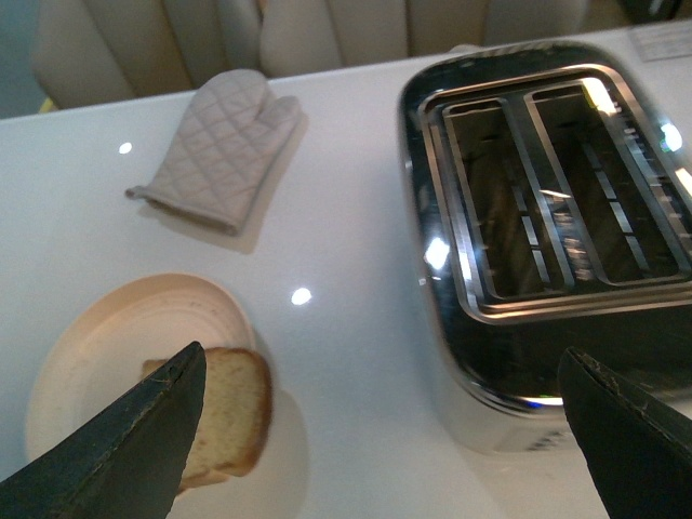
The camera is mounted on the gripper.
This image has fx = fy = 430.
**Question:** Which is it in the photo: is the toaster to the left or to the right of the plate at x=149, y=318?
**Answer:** Right.

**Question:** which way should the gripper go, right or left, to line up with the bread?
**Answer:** Left.

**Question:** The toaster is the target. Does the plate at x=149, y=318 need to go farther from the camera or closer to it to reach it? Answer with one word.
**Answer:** Closer.

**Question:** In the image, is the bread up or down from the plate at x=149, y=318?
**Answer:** Down.

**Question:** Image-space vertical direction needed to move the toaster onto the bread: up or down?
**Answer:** Down.

